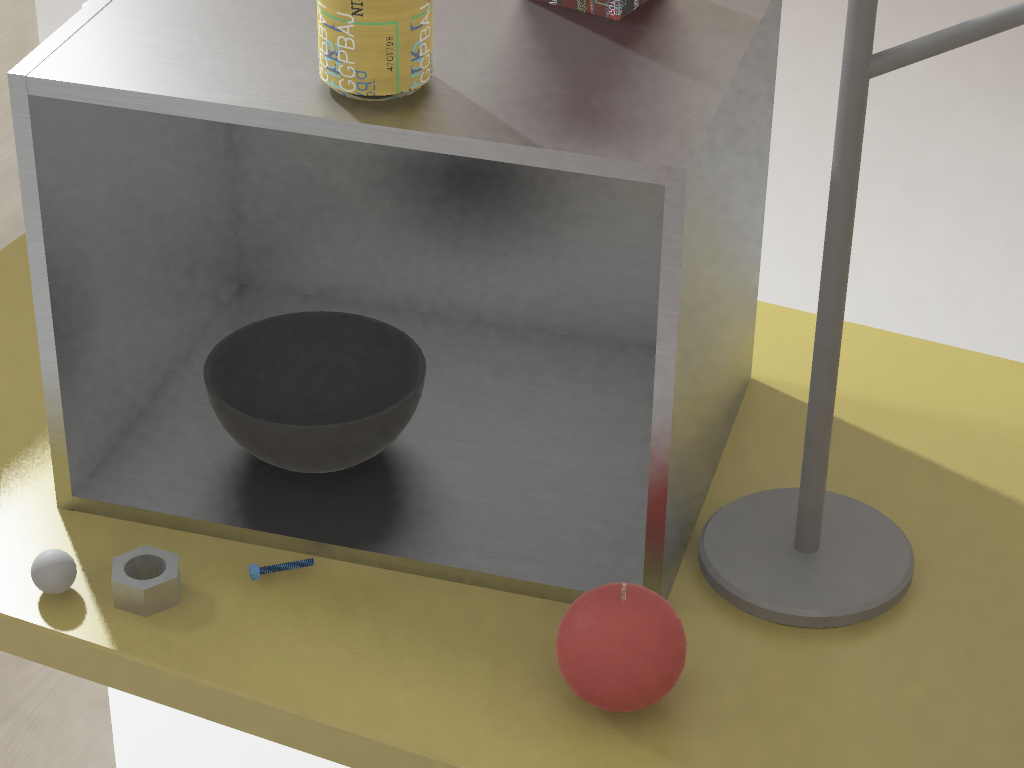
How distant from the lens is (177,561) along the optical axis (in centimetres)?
133.5

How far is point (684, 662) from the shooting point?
1.244 meters

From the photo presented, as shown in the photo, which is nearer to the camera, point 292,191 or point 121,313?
point 121,313

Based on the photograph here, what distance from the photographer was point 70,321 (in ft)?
4.468

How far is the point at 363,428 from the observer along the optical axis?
137.9 centimetres

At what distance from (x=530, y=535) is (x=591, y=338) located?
0.238 m

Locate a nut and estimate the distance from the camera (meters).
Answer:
(146, 581), 1.318 meters

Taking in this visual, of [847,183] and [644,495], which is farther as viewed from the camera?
[644,495]

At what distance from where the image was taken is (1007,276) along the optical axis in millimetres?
3332

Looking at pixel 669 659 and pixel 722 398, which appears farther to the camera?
pixel 722 398

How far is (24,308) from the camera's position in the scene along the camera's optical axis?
1622mm

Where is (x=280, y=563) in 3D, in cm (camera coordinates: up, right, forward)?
(-10.9, -14.1, 136.8)

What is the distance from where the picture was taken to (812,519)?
1347 millimetres

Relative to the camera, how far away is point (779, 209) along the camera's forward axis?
3502mm

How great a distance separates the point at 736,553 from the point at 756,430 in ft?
0.523

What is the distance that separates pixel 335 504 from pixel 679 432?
0.242 metres

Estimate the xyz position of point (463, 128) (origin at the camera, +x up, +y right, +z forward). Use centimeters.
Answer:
(13.7, -2.6, 120.5)

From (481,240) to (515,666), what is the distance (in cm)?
37.6

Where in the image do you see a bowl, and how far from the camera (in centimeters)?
[315,388], 149.0 centimeters
